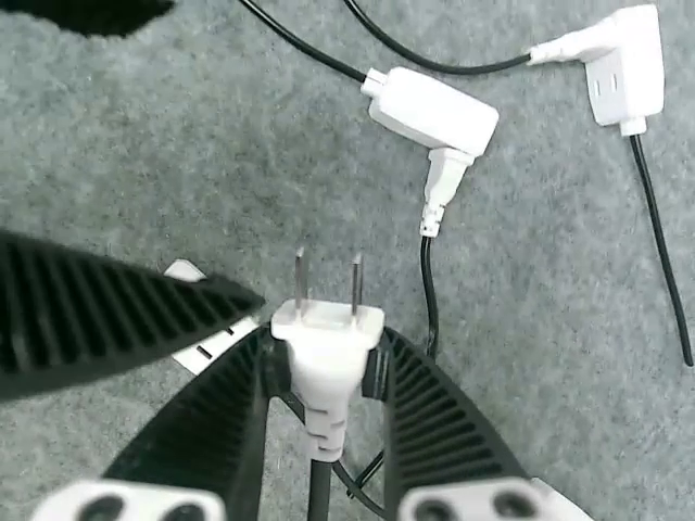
Question: Estimate the real-world distance between point (185, 444) and the two-prong plug @ (327, 331). No need to be exact.
Answer: about 45 mm

Question: Let me know the depth of the two-prong plug @ (327, 331). No need to be exact.
Answer: about 122 mm

Question: Range to point (292, 205)? No need to be exact.
Answer: about 212 mm

Question: Report the depth value at point (439, 308). No need to be exact.
Answer: about 229 mm

Question: So how far away from us is point (613, 263) in this picture? No need to be exact.
Answer: about 253 mm

Question: Between point (302, 156) and point (666, 189), which is further from where the shot was taken?
Answer: point (666, 189)

